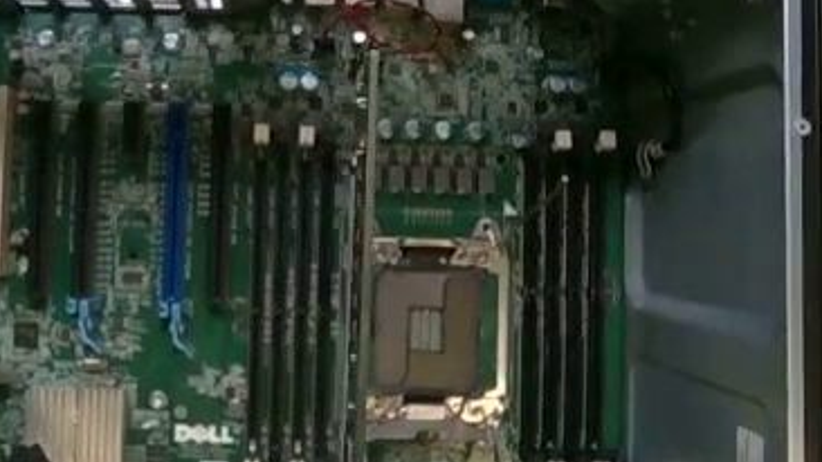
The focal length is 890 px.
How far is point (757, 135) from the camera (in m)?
0.289
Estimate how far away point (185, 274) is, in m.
0.405
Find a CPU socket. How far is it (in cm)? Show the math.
Location: (443, 290)
Opposite edges: (437, 241), (437, 431)
Span in pixels = 431 - 241 = 190 px
True span ≈ 8.5 cm
Depth = focal length · true span / span in pixels = 890 · 8.5 / 190 = 39.8 cm
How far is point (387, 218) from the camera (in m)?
0.409
